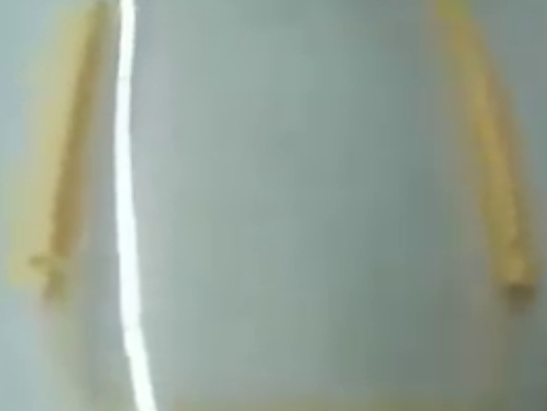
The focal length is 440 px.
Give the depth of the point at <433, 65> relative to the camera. ~15.0 centimeters
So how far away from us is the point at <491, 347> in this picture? ~11.9 centimeters
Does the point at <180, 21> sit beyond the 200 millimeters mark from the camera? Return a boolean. false
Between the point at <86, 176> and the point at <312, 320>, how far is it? ~8.9 centimeters
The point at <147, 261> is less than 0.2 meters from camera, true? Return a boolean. true
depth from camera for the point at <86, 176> ~14.1 centimeters
